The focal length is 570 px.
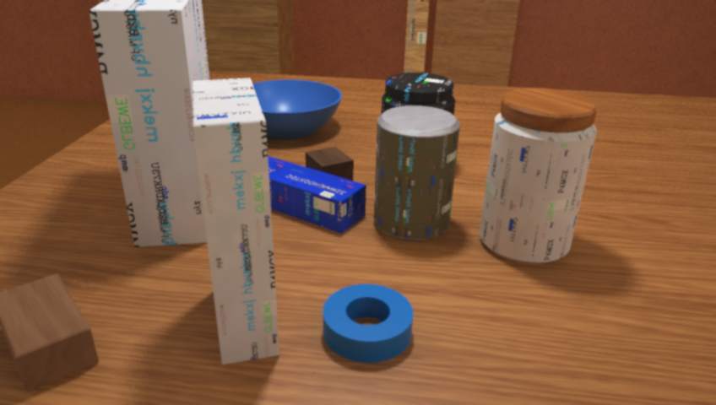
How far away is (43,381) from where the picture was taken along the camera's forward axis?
364 mm

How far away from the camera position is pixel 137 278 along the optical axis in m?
0.472

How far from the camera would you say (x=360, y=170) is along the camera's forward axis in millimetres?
670

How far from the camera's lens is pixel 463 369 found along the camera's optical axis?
385 millimetres

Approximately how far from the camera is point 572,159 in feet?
1.479

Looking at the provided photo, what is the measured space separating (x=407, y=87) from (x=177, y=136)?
0.254 m

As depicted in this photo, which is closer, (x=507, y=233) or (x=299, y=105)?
(x=507, y=233)

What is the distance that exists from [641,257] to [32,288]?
50.0 cm

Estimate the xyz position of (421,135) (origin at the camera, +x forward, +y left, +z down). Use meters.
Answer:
(0.479, -0.054, -0.056)

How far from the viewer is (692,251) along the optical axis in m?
0.526

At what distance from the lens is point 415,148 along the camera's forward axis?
0.484 metres

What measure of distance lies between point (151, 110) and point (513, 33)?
7.492ft

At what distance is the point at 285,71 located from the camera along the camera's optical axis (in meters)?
2.266

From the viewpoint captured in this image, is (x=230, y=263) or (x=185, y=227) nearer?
(x=230, y=263)

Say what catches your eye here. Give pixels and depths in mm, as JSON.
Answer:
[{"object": "box", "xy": [237, 216], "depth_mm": 337}, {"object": "jar", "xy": [537, 174], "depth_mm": 456}, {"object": "bowl", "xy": [294, 101], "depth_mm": 824}]

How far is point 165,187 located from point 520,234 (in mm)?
307

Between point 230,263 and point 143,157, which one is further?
point 143,157

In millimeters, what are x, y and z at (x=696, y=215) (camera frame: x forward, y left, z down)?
(587, -349, 14)
